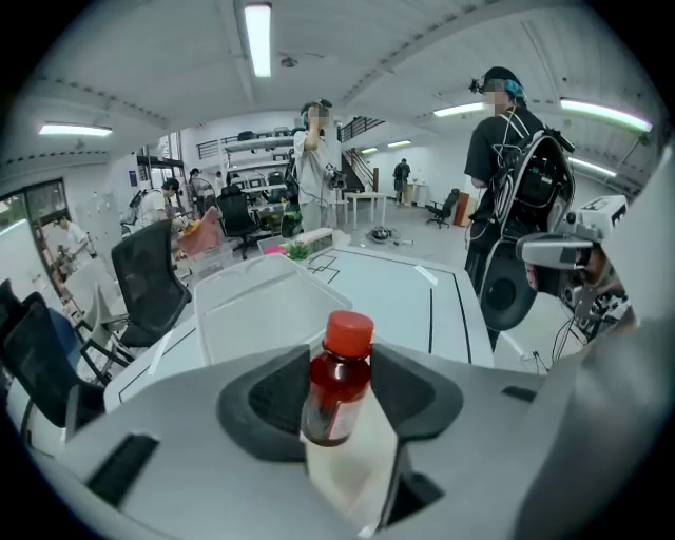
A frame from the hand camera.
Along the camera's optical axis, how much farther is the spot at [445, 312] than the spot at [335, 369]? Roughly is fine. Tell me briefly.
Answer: Around 214 mm deeper.
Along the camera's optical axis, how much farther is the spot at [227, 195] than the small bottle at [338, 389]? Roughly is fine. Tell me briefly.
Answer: Around 2056 mm deeper.
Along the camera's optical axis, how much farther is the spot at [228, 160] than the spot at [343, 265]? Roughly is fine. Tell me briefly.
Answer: Around 1829 mm deeper.
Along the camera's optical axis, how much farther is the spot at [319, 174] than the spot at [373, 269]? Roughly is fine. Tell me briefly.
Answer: Around 723 mm deeper.
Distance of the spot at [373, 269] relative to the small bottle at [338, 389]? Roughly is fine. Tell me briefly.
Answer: Approximately 401 mm.
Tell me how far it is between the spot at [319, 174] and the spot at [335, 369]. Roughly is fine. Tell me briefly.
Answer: roughly 1385 mm
